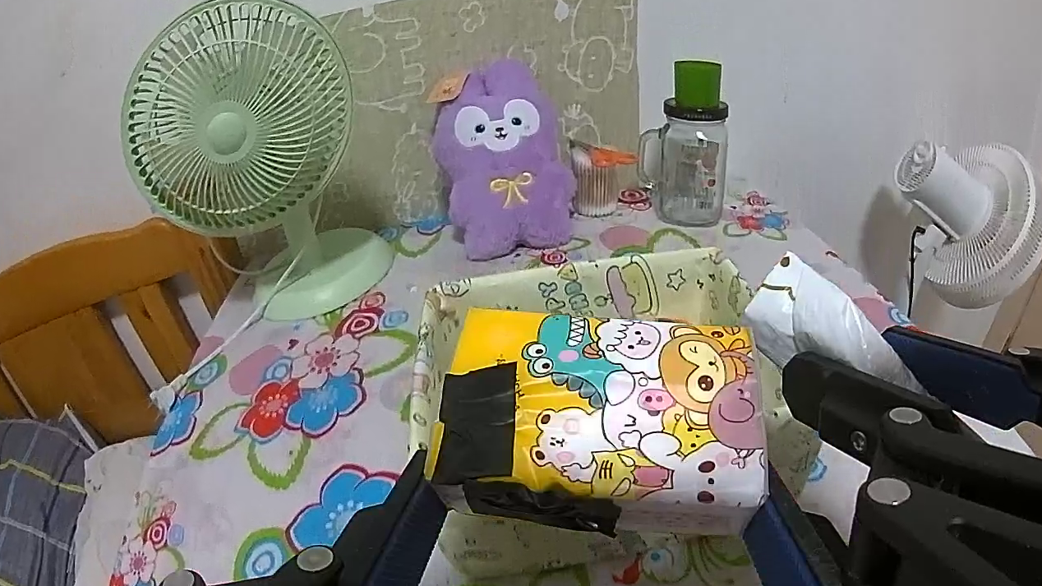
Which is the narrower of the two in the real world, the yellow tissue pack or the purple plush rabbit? yellow tissue pack
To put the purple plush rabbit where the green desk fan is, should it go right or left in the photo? left
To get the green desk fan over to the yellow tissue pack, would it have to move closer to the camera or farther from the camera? closer
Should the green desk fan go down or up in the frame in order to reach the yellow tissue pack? down
